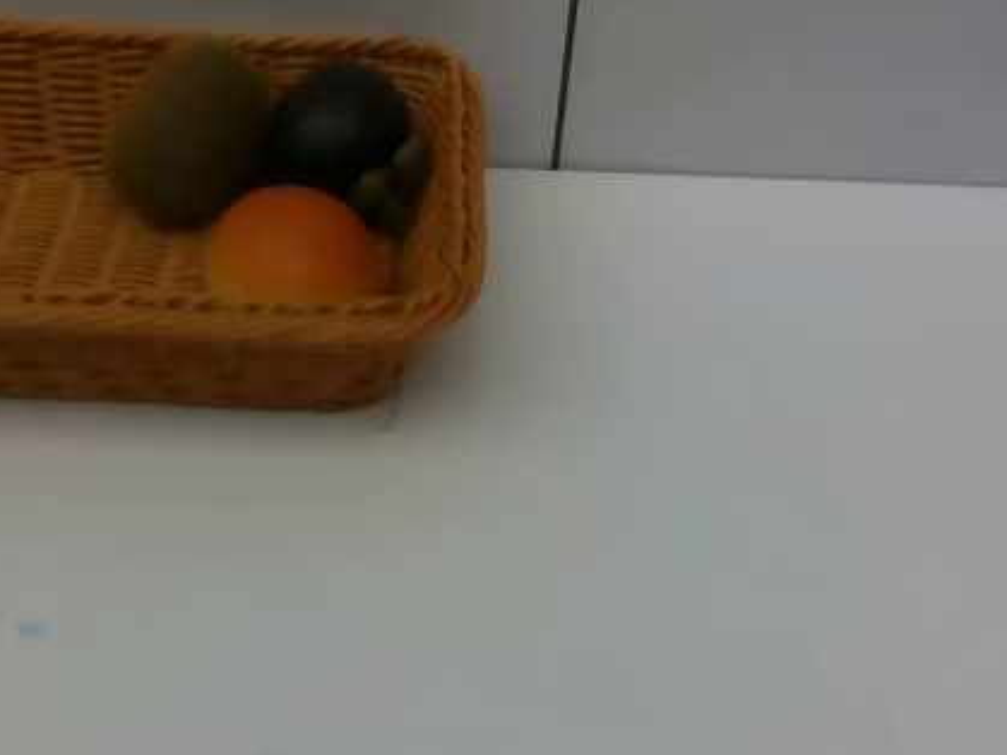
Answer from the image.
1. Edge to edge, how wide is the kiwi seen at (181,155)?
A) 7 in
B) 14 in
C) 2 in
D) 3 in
D)
